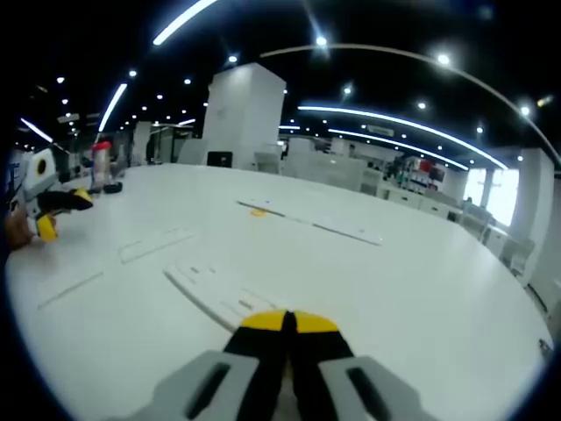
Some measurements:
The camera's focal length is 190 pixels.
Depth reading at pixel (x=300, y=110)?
4.564 meters

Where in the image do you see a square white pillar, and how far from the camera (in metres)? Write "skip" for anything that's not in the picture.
(x=240, y=115), 2.493 meters

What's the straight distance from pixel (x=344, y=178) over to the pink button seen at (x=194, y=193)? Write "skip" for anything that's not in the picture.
skip

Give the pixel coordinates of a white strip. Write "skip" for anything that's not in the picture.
(x=219, y=297)

